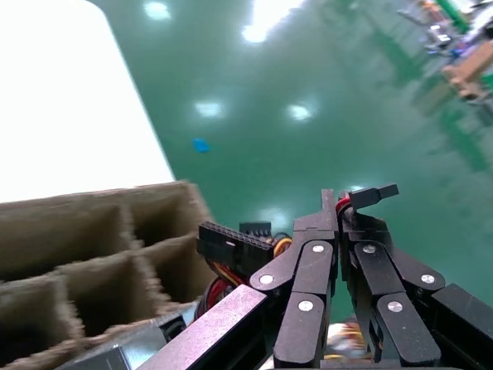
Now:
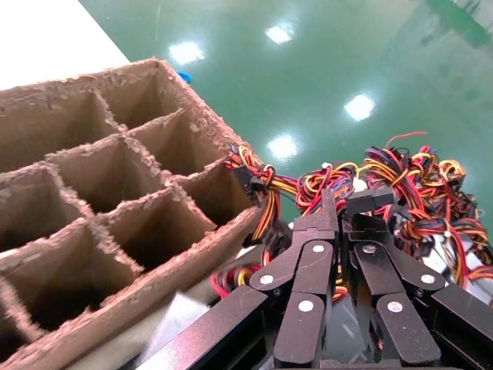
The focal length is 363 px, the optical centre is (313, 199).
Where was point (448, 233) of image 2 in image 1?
out of view
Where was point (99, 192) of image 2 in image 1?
[93, 295]
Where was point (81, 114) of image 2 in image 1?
[101, 220]
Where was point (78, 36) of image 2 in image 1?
[119, 117]
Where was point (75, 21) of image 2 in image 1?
[121, 103]
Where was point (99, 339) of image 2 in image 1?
out of view
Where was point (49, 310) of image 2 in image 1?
out of view
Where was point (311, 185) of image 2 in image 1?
hidden
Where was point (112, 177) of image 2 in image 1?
[110, 284]
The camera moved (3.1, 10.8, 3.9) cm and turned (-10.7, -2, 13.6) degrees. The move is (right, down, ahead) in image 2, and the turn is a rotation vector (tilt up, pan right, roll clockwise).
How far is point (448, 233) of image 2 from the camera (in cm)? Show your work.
Match in image 1: out of view, so can't triangulate
Estimated depth ≈ 37.5 cm
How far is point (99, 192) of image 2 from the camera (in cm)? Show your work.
Match in image 1: (93, 295)
Lens distortion: small
Without the rotation = (93, 295) rotated by (10.7, 2, -13.6) degrees = (138, 269)
Shift in y = 269 − 192 = 77 px
Pixels from centre = 269 − 199 = 70 px
Depth = (focal length × move down − pixels from centre × move ahead) ÷ shift = (363 × 10.8 − 70 × 3.9) ÷ 77 = (3920.4 − 273) ÷ 77 = 3647.4 ÷ 77 = 47.4 cm
